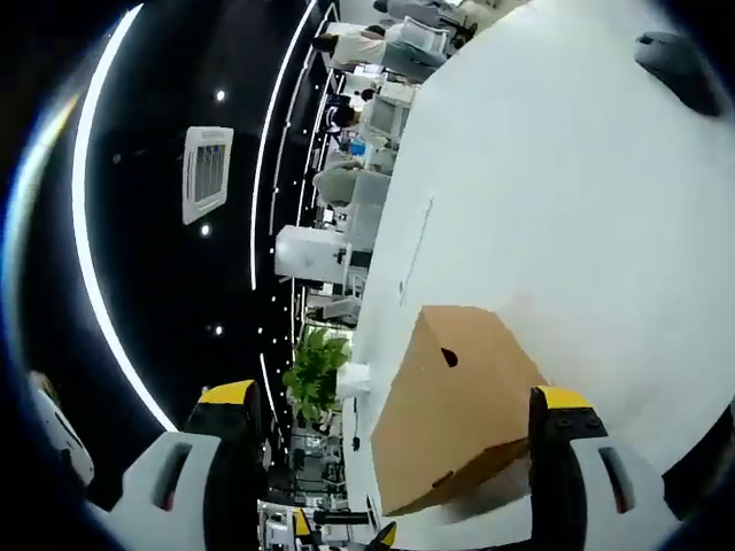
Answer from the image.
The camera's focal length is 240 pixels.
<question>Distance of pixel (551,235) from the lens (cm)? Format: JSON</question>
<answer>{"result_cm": 21.1}</answer>
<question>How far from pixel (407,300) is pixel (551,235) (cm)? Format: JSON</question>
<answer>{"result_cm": 54.8}</answer>
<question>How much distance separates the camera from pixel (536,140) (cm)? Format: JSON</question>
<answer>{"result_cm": 23.0}</answer>
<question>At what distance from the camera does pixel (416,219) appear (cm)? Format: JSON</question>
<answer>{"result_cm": 79.3}</answer>
